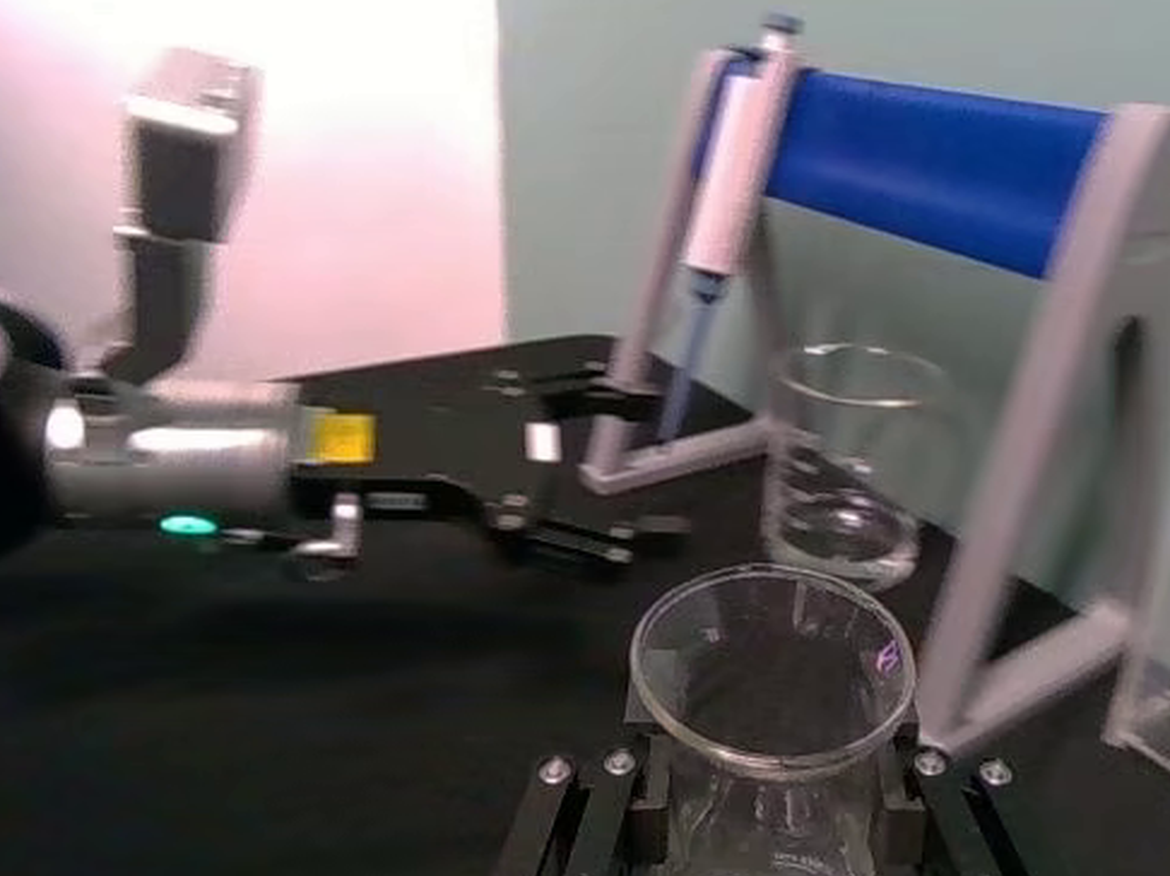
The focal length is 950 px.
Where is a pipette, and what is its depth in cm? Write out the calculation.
Position in the image: (742, 148)
Edge pixels: (666, 440), (775, 18)
Apparent span = sqrt((775 - 666)**2 + (440 - 18)**2) = 436 px
Physical span ~ 23.0 cm
Depth = focal length * physical span / apparent span = 950 * 23.0 / 436 = 50.1 cm
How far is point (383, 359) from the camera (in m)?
1.061
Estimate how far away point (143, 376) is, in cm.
31.7
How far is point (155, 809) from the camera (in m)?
0.355
